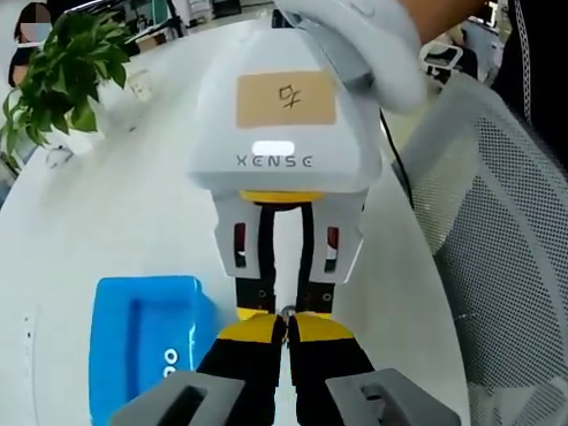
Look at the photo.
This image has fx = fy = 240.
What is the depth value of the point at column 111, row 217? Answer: 30.7 cm.
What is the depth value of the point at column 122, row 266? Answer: 25.6 cm.
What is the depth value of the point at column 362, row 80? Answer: 6.2 cm.
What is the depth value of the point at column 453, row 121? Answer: 21.5 cm.
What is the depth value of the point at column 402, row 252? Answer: 23.3 cm.
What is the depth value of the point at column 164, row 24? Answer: 106.0 cm.
